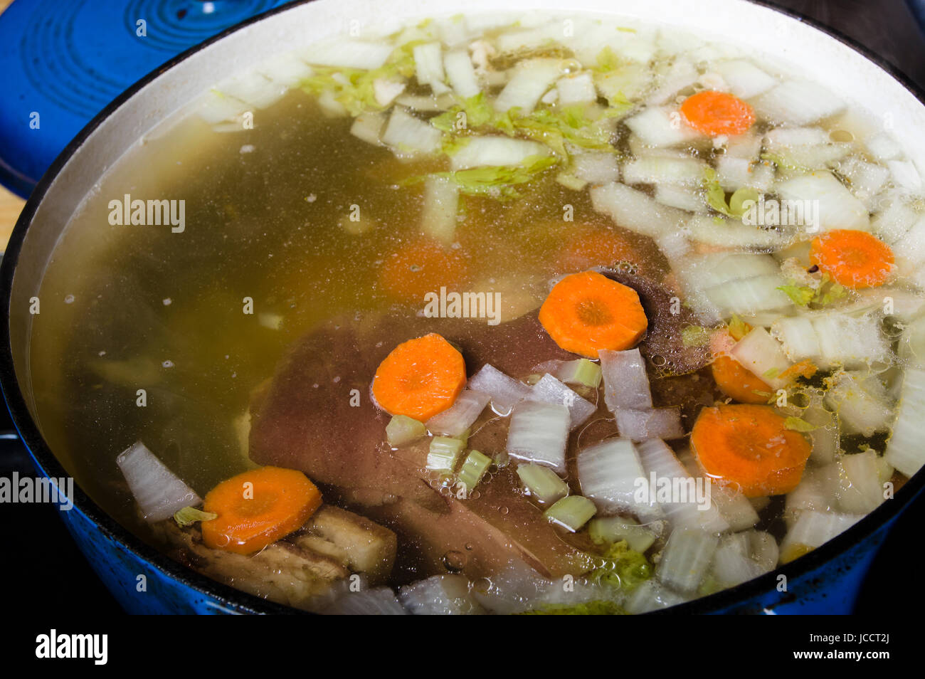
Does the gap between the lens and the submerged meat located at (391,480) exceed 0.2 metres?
Yep.
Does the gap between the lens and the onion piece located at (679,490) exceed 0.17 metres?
Yep.
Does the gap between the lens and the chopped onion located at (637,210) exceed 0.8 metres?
Nope.
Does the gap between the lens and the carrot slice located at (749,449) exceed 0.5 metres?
Nope.
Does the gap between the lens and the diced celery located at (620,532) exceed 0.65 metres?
Nope.
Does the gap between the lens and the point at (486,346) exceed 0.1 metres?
Yep.
